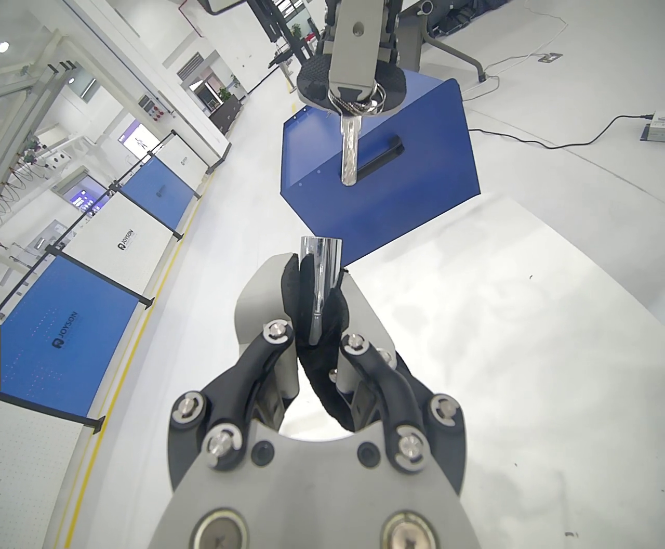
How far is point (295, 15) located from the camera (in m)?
5.126

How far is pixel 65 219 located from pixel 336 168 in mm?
6242

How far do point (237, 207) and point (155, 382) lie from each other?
7.478 feet

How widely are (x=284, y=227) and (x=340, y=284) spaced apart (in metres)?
2.223

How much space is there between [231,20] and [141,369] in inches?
289.75

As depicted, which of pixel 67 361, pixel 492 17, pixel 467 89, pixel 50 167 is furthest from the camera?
pixel 50 167

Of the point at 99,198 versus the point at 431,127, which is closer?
the point at 431,127

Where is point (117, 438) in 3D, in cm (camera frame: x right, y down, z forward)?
(-162.7, 128.2, 188.3)

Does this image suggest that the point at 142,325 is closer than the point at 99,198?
Yes

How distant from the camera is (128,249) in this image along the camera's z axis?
10.431 ft

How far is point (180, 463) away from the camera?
0.197 ft

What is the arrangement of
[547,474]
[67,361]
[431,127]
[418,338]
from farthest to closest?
[67,361] → [431,127] → [418,338] → [547,474]

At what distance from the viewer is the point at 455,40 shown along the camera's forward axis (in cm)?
262.4

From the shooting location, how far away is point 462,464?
61 millimetres

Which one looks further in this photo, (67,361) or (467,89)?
(67,361)

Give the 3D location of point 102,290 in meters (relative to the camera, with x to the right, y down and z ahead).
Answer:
(-2.433, 0.131, 2.688)

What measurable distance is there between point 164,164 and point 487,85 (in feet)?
16.397

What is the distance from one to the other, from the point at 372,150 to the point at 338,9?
17.23 inches

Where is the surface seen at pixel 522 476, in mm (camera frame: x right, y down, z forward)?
(231, 223, 257)

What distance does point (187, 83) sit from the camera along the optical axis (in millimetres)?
5773

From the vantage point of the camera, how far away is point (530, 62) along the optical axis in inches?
65.54

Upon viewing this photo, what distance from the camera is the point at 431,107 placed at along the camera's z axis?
1.502 feet

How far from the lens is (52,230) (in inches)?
162.68
